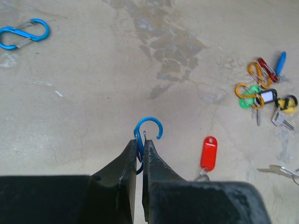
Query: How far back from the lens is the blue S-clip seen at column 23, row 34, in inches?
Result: 7.4 inches
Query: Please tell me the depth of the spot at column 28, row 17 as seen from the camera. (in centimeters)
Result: 19.5 centimeters
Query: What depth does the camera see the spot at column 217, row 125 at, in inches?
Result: 10.4 inches
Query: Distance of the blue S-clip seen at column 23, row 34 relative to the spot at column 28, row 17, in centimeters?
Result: 2.2 centimeters
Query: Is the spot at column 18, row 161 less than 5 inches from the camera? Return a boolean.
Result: false
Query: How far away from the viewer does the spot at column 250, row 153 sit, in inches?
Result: 11.0 inches
